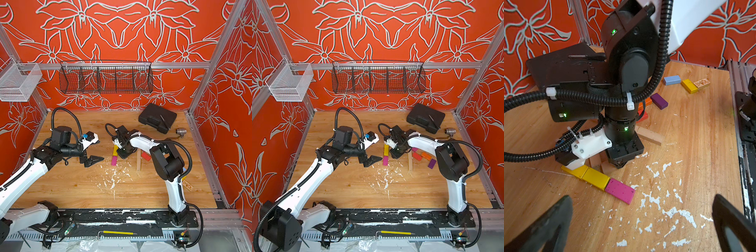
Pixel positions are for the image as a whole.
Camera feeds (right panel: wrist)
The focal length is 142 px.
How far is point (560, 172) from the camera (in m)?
0.343
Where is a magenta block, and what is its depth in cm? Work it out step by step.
Location: (620, 189)
Opposite edges: (607, 184), (632, 197)
Span in pixels = √((632 - 607)² + (197 - 184)²) = 28 px
True span ≈ 6.2 cm
Distance = focal length × true span / span in pixels = 142 × 6.2 / 28 = 31.4 cm
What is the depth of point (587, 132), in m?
0.242
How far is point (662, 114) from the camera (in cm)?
45.4
